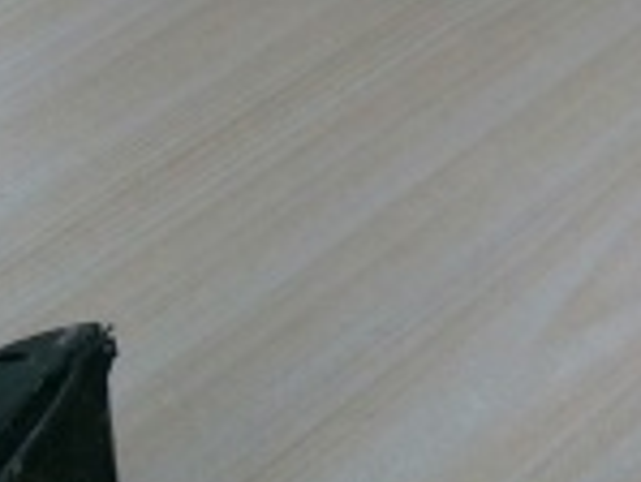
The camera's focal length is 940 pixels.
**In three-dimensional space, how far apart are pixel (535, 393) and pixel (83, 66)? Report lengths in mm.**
133

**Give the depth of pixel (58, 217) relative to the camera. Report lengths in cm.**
19.7

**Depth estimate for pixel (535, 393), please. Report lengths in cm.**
15.7

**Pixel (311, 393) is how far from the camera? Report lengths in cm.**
16.3

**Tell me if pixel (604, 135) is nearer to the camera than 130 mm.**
no

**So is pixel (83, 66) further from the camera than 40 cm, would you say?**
no

